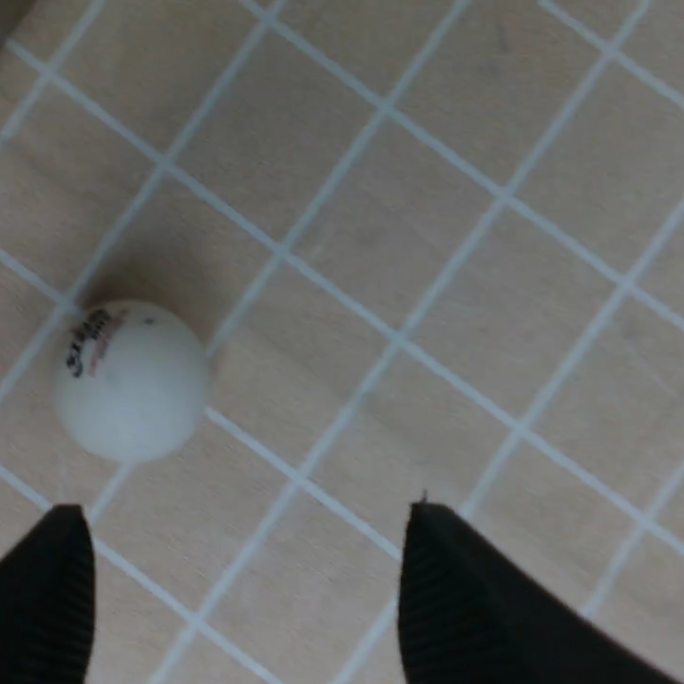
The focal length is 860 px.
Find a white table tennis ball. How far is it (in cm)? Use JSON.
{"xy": [132, 383], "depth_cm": 19.7}
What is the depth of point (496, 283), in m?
0.232
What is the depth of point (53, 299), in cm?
23.6
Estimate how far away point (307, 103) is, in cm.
23.5
